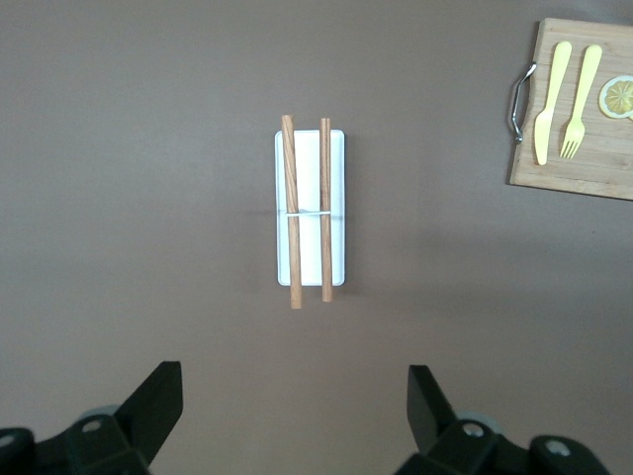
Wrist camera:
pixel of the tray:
(x=311, y=187)
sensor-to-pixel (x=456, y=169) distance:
59.0 cm
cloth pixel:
Not visible
